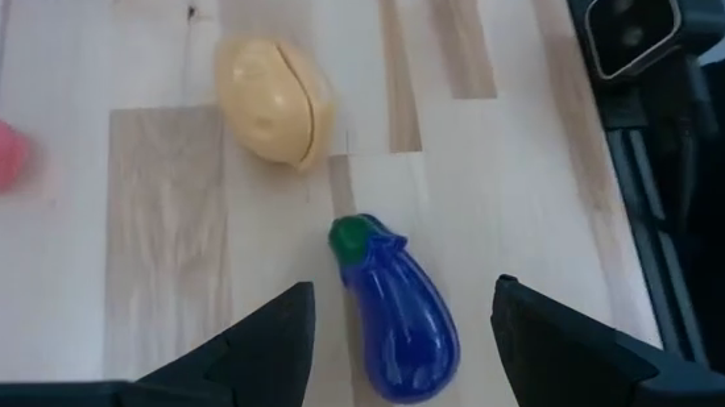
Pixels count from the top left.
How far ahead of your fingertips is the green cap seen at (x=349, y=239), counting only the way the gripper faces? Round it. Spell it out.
Six centimetres.
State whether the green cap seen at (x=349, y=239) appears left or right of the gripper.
Left.
